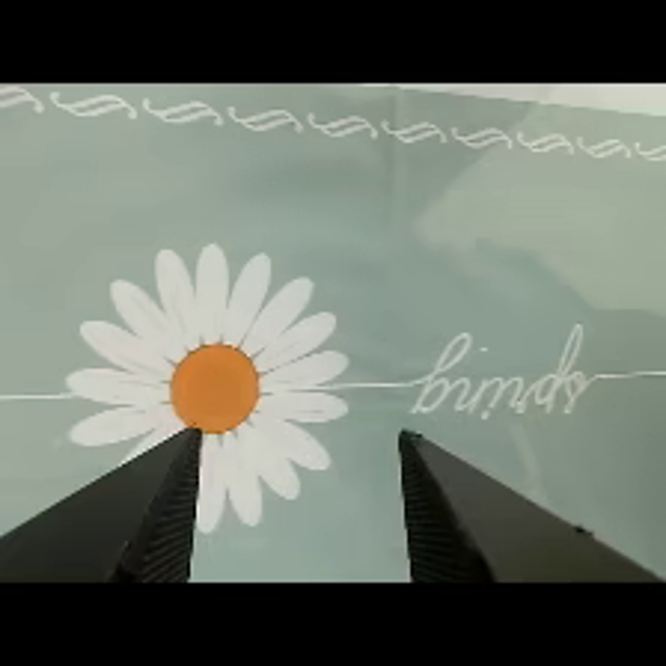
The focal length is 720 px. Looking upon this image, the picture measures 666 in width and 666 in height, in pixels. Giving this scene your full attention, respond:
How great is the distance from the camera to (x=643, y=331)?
382 millimetres

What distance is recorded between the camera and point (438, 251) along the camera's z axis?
337mm

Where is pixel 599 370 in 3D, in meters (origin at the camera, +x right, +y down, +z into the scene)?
(0.151, 0.013, 0.374)

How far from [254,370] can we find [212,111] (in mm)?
110

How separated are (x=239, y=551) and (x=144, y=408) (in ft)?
0.251

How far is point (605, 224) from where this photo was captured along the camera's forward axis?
0.367 m

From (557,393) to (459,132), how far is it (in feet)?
0.462

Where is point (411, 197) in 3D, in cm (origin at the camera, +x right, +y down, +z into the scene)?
(4.7, -6.8, 33.0)

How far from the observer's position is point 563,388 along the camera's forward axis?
36.7cm

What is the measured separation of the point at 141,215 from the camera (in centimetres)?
29.1

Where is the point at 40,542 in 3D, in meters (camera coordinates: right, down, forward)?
(-0.029, 0.021, 0.076)

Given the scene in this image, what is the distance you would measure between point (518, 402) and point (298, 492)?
0.121 m

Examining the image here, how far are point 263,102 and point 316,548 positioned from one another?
0.199 m

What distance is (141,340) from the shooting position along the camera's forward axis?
29.4 cm

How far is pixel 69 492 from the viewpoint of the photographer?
0.290 m

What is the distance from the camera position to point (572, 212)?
1.181 ft

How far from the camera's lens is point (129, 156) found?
288mm

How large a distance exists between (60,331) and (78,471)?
0.057 meters
